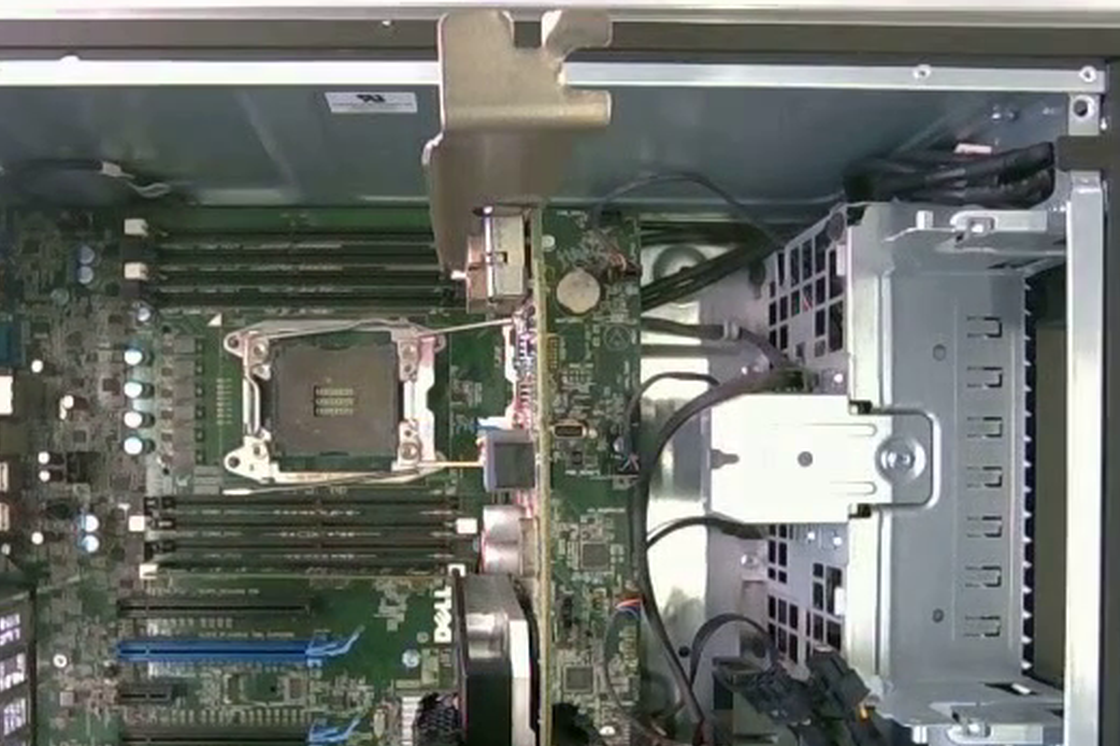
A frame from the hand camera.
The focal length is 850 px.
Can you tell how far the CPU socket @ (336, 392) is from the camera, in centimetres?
39.4 cm
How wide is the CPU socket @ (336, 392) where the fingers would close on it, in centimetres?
8.5 cm
